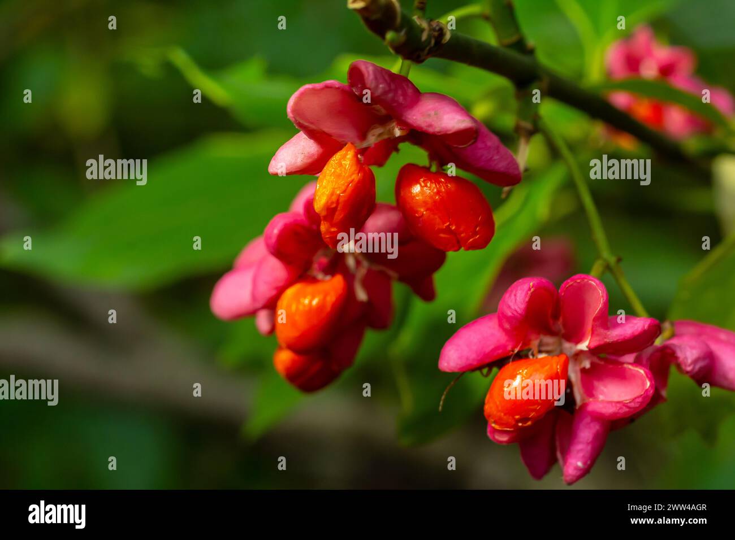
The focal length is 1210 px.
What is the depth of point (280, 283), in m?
0.10
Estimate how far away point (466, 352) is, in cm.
8.9
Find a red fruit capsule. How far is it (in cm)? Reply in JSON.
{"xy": [344, 195], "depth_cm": 8.4}
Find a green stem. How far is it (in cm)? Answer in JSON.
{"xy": [592, 218], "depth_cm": 9.7}
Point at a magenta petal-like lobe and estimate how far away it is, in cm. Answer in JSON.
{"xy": [331, 112], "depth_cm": 8.6}
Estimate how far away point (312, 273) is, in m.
0.10
